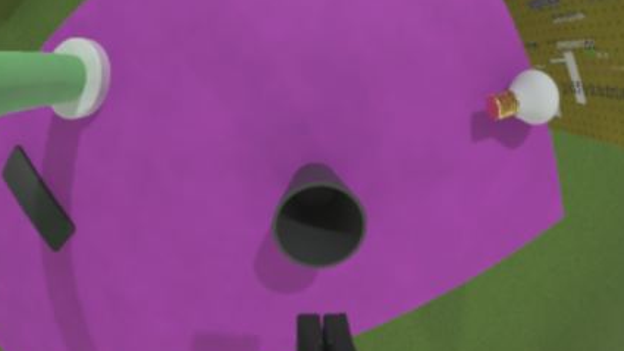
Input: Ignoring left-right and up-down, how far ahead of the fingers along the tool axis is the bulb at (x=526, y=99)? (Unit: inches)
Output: 6.1 in or so.
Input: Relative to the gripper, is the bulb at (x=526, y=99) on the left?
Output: nope
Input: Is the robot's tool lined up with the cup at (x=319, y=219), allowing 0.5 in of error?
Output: nope
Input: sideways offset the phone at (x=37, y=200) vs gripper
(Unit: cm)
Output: 35.1 cm to the left, more or less.
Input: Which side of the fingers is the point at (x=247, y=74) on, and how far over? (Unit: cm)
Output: 5.3 cm to the left to line up with the point at (x=247, y=74).
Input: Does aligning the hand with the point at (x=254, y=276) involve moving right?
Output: nope
